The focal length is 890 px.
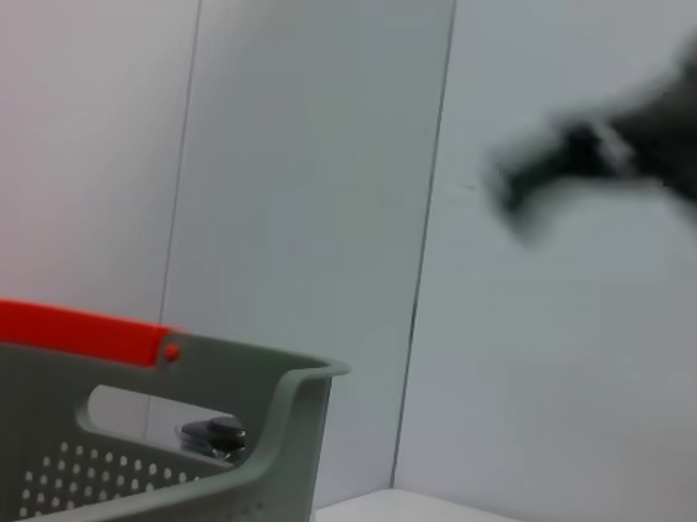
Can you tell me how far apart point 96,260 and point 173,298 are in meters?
0.079

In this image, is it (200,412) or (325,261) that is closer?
(200,412)

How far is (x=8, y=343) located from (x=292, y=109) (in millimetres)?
341

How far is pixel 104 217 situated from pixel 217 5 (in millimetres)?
189

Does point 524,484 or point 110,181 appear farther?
point 524,484

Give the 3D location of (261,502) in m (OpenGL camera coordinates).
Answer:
(-0.034, -0.095, -0.352)

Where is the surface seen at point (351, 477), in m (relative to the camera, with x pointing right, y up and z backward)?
(0.003, -0.219, -0.902)

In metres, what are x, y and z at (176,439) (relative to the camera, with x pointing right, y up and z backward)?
(-0.130, -0.135, -0.681)

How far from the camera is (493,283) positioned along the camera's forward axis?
944 mm

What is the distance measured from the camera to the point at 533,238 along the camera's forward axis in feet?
3.047

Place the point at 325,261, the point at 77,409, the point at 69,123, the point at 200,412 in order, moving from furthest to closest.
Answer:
the point at 325,261, the point at 200,412, the point at 69,123, the point at 77,409

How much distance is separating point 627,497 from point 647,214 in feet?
0.917

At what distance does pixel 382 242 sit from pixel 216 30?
309 millimetres

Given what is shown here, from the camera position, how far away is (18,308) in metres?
0.505

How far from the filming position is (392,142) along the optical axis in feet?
2.971

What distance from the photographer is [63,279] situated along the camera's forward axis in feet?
1.891

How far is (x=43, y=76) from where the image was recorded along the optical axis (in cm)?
55.1

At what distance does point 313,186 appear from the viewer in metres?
0.796

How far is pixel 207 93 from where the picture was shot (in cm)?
67.0

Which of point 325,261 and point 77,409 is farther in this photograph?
point 325,261

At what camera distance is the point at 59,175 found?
567 millimetres

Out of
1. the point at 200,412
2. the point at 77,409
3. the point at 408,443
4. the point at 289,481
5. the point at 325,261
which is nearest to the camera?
the point at 289,481

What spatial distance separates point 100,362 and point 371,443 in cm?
48.9
